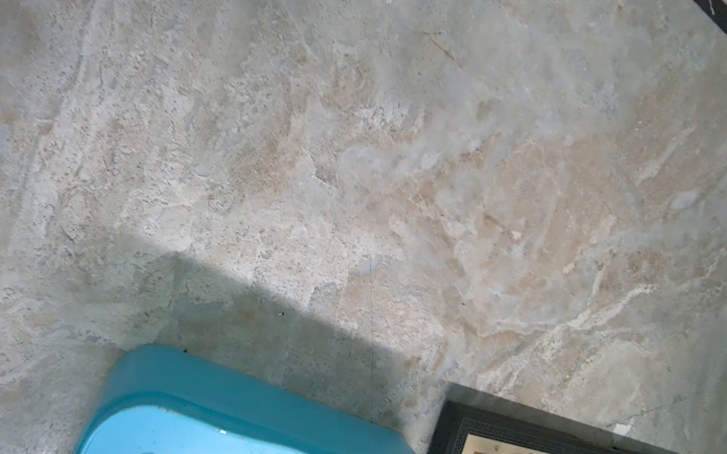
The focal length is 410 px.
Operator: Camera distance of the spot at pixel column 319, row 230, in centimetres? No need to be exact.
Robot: 23 centimetres
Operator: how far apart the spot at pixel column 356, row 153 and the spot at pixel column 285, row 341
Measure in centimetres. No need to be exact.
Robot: 10 centimetres
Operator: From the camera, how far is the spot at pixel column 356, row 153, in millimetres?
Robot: 233 millimetres
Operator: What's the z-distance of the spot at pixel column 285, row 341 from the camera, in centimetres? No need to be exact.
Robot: 22 centimetres
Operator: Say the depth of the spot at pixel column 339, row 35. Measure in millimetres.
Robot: 224 millimetres
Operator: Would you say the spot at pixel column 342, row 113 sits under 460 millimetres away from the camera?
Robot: yes
